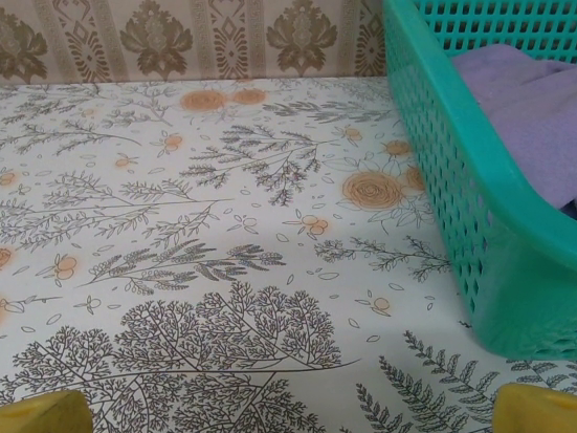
[request] Work out how the tool tip must move in its own frame to touch the purple t-shirt at pixel (557, 116). (Unit: centimeters) Round it.
[reply] Move the gripper 12 centimetres right, 5 centimetres up and 12 centimetres forward.
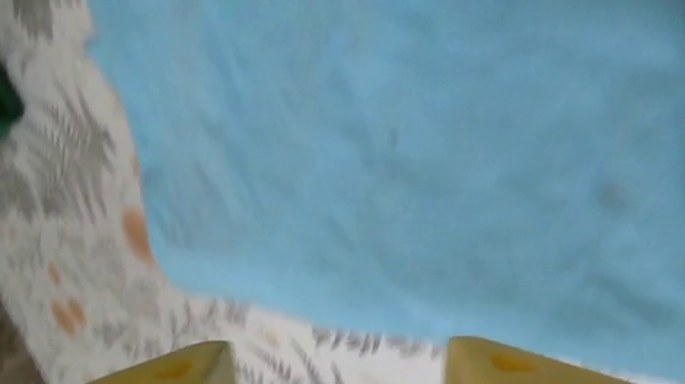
[request] Work out how the tool tip must move in its own frame to touch the blue cloth at pixel (432, 76). (Unit: centimeters) Round it.
[reply] Move the gripper 3 centimetres right, 1 centimetre up and 11 centimetres forward.
